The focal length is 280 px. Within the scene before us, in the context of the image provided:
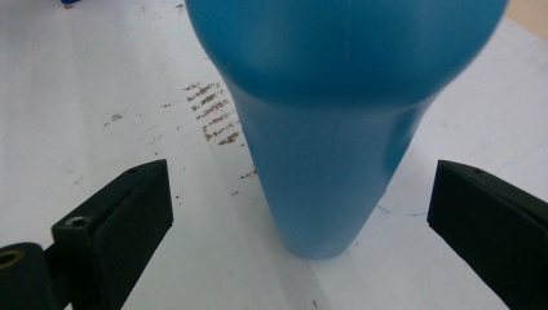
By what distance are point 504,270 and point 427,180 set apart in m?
0.126

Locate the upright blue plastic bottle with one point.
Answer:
[336, 129]

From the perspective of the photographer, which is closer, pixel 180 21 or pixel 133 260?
pixel 133 260

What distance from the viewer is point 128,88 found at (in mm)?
251

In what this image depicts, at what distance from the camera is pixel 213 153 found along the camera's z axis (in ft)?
0.695

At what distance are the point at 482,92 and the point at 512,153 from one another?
5.2 cm

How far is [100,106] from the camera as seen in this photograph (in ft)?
0.803

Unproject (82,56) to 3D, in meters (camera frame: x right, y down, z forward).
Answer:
(-0.190, -0.098, 0.277)

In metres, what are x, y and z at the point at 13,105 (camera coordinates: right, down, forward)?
(-0.238, -0.045, 0.256)

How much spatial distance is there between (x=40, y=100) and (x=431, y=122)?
33.4 centimetres

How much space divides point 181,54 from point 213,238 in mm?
175

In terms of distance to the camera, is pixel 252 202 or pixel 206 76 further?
pixel 206 76

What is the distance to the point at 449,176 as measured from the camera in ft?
0.286

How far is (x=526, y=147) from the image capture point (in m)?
0.189

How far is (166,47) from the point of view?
27.0 cm

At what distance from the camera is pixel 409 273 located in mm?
162

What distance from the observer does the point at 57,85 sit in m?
0.262

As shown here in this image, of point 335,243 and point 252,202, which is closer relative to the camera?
point 335,243
